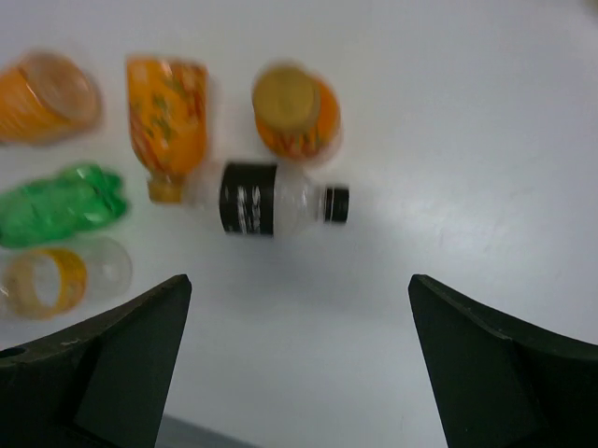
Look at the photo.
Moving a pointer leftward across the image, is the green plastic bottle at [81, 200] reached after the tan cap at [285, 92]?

yes

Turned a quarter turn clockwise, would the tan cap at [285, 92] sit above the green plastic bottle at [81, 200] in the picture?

no

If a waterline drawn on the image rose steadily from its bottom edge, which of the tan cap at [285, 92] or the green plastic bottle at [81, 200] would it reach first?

the green plastic bottle

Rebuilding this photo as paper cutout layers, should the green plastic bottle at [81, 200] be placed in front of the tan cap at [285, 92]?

no

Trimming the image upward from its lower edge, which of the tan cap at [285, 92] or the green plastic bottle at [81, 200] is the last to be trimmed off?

the tan cap

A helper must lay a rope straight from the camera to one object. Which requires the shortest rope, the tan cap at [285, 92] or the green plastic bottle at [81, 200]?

the tan cap

